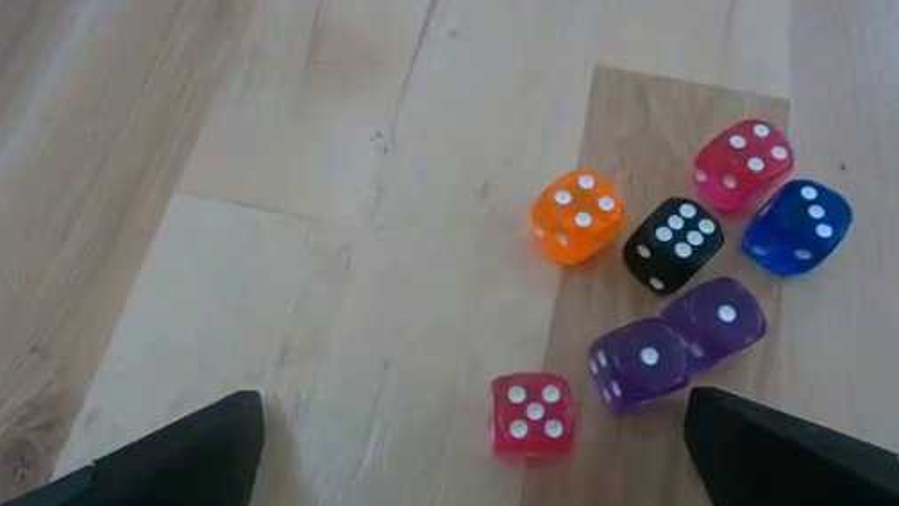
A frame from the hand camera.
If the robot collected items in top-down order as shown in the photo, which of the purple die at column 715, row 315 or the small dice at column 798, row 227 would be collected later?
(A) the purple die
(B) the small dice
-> A
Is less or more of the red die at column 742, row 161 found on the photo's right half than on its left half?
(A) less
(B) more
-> B
